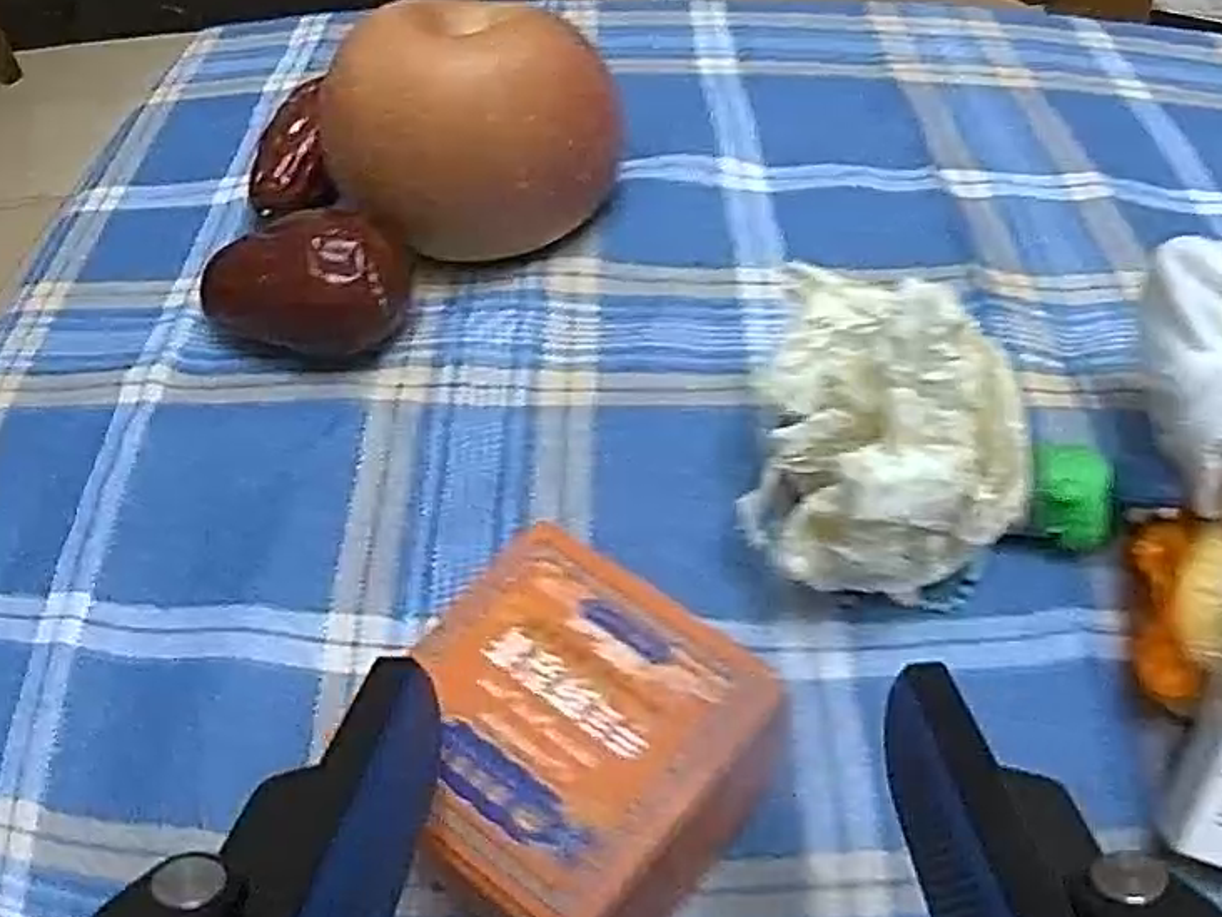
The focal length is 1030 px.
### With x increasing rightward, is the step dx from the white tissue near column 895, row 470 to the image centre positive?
no

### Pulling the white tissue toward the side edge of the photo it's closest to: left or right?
right

